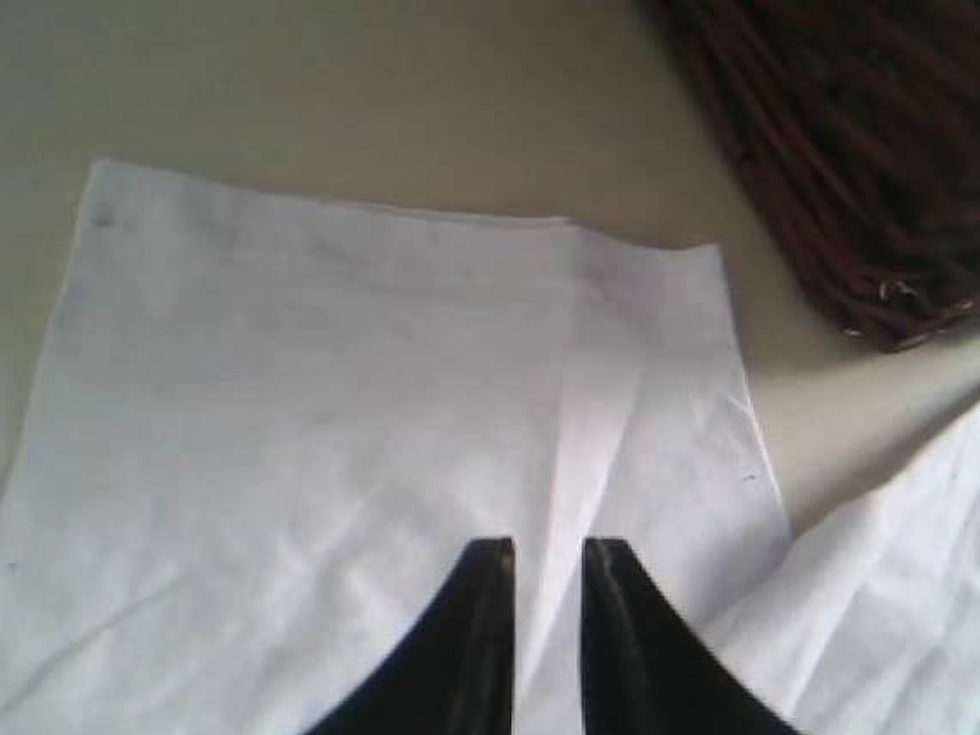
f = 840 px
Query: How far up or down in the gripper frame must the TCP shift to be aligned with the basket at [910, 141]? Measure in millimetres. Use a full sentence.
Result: The TCP, moving up or down in the tool frame to center on the basket at [910, 141], needs to go 53 millimetres up.
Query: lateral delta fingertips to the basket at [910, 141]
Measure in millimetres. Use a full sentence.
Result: Measured sideways from the fingers, the position of the basket at [910, 141] is 81 millimetres to the right.
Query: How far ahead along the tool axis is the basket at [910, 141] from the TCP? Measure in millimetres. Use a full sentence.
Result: The along-axis distance from the fingertips to the basket at [910, 141] works out to 98 millimetres.
